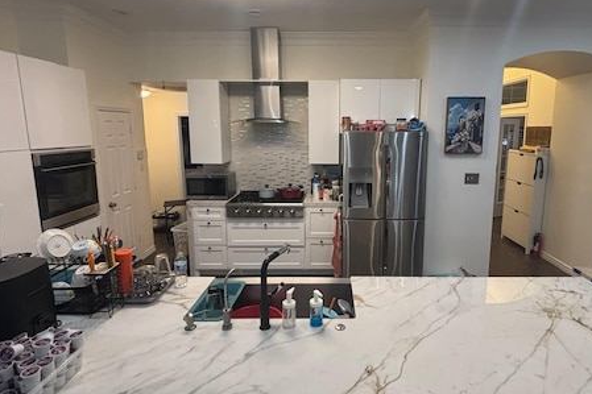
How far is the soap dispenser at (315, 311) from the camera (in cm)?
145.0
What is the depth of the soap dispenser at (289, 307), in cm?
144.4
